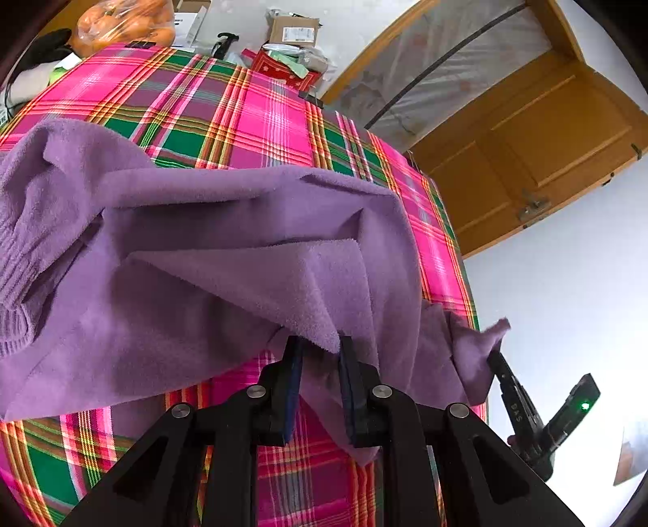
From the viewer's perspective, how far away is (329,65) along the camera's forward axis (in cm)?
78.8

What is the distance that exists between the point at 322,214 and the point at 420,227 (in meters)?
0.266

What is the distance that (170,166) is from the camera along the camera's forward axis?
0.164 meters

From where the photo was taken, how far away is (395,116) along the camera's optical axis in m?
1.419

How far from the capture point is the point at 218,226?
14.1 cm

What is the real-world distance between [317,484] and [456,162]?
1.604 metres

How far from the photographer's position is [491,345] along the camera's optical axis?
24.9cm

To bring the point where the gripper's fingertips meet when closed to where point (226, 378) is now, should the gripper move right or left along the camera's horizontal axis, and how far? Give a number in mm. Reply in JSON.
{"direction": "left", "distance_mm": 60}

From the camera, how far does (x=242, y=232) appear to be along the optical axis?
0.147 meters

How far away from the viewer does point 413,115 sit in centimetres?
139.6

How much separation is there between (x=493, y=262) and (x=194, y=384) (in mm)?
1474

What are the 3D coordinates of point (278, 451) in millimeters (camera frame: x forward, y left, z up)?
(139, 30, -117)

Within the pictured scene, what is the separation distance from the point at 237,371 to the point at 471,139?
1659 millimetres

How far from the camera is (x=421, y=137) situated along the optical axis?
5.115 feet

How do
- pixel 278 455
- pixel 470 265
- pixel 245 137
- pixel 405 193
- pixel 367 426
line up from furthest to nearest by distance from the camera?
pixel 470 265 → pixel 405 193 → pixel 245 137 → pixel 278 455 → pixel 367 426

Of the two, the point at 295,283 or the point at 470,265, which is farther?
the point at 470,265

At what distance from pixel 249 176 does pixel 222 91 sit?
224mm

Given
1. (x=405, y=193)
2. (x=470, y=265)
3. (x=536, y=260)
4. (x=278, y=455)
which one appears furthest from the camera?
(x=470, y=265)

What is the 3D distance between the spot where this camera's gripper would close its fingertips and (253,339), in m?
0.041

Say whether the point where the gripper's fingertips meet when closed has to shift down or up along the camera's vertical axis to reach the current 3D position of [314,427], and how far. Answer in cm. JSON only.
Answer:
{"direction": "down", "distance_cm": 7.3}

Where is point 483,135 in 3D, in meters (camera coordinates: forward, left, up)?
(1.072, -0.951, 0.854)

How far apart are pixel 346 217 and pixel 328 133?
0.761ft

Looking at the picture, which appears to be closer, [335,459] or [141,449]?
[141,449]

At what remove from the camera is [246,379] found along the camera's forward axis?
0.483ft

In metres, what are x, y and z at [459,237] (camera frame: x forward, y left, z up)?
(1.115, -0.688, 0.210)

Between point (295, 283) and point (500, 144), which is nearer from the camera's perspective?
point (295, 283)

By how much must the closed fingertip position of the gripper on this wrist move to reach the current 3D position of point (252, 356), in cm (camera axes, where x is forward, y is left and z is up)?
(1.3, 4.2, -1.2)
